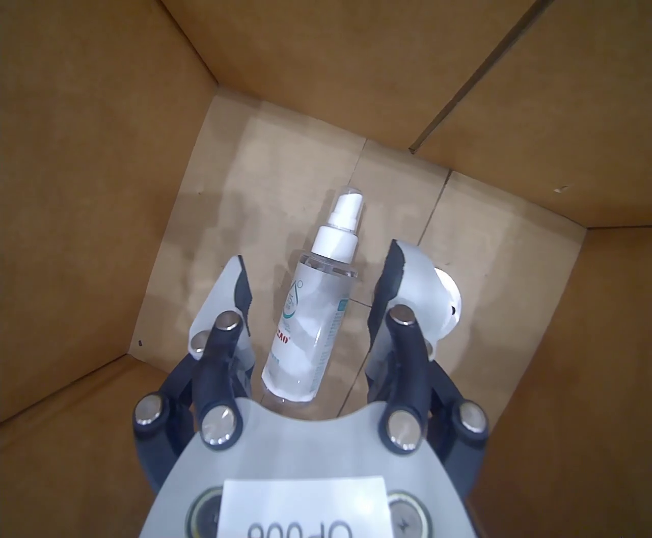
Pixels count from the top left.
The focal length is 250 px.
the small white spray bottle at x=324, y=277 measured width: 3.5 centimeters
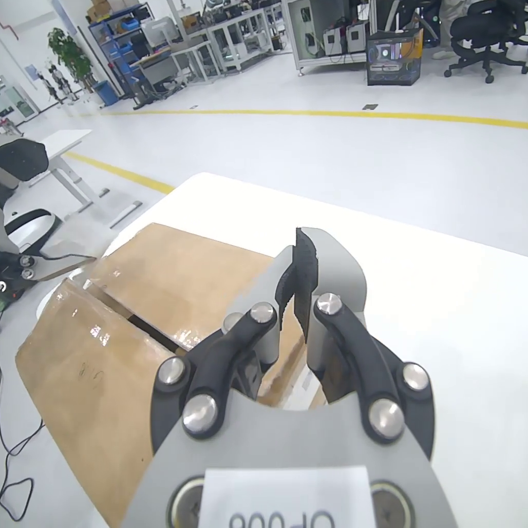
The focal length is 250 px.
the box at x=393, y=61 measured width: 51.3 centimeters
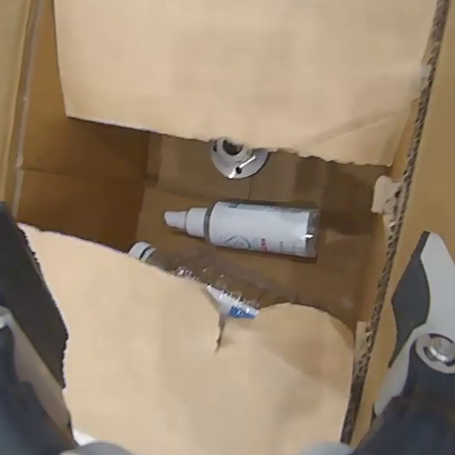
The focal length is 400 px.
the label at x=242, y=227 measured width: 3.8 centimeters
